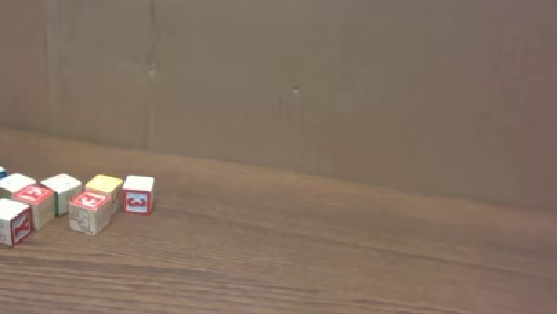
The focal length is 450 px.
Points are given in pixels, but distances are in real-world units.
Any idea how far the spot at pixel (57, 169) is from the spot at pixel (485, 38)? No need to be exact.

~54 centimetres

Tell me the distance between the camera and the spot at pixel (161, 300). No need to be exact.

~35 centimetres

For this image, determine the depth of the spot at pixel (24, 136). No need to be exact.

~60 centimetres

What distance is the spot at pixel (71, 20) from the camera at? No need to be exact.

~56 centimetres

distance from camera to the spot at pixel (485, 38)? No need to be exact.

~57 centimetres

